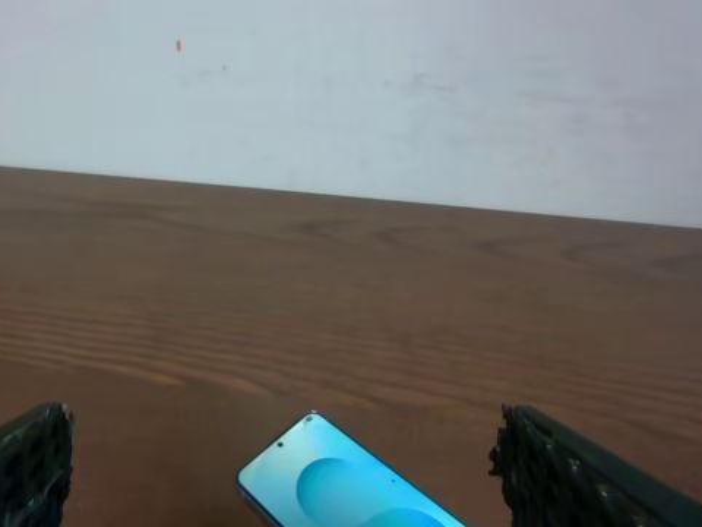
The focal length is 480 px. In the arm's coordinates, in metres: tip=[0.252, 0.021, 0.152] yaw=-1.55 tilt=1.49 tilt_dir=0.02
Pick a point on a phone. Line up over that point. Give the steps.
Phone: pixel (316, 483)
Going straight down, the gripper lands: below the image
Error right in the image: about 0.028 m
Error up in the image: about 0.094 m
Image right, in the arm's axes = (cos(yaw), sin(yaw)) = (cos(-1.55), sin(-1.55)) = (0.021, -1.000)
Image up, in the arm's axes = (-sin(yaw), cos(yaw)) = (1.000, 0.021)
Move = error right * image right + error up * image up = 0.028 * (0.021, -1.000) + 0.094 * (1.000, 0.021) = (0.095, -0.026) m
New position = tip + move = (0.252, 0.021) + (0.095, -0.026) = (0.347, -0.005) m
Length of the move = sqrt(0.095^2 + (-0.026)^2) = 0.098 m
Lined up before the move (within 0.02 m)? 0.098 >= 0.02, so no
